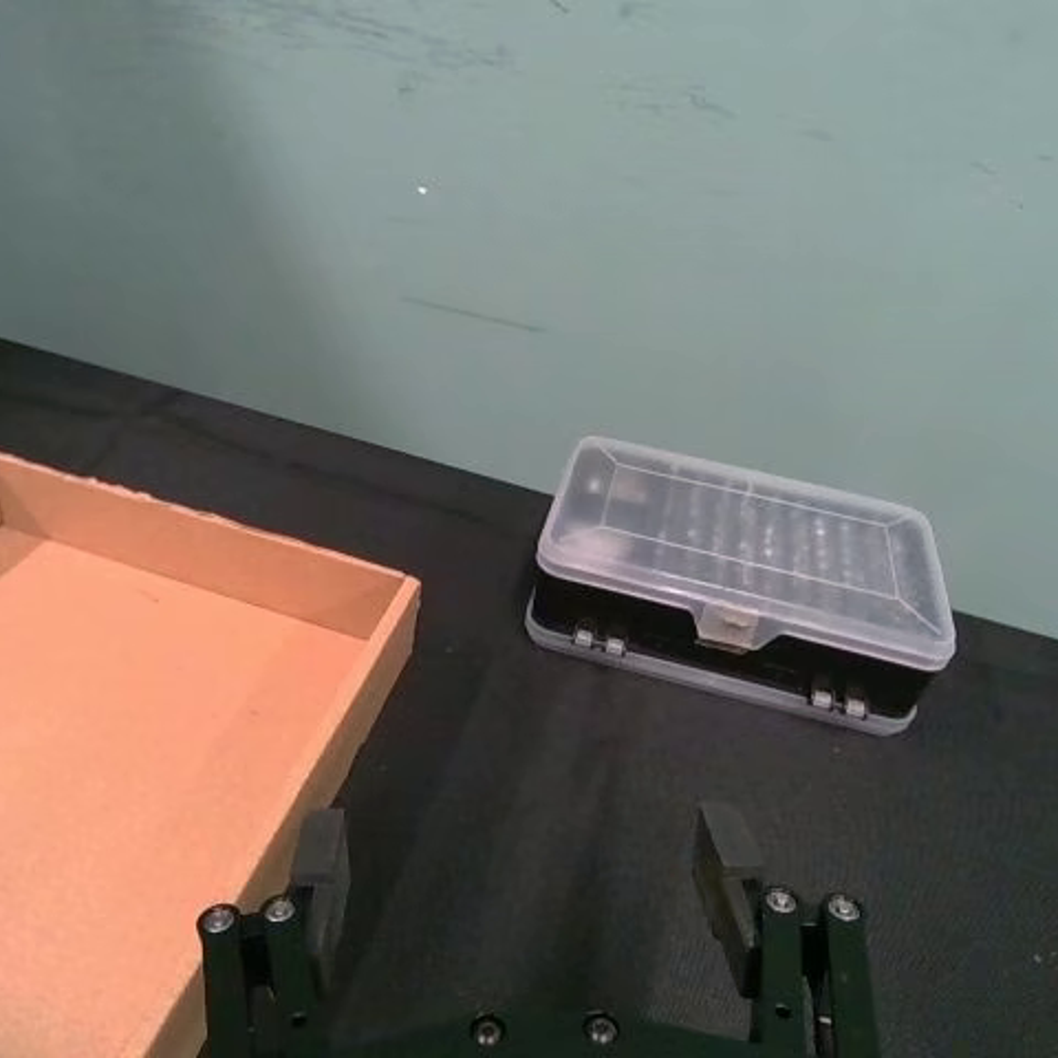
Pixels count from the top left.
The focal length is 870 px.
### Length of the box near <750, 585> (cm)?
Best guess, 15.3 centimeters.

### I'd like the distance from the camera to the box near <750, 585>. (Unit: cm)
Maybe 32.8 centimeters.

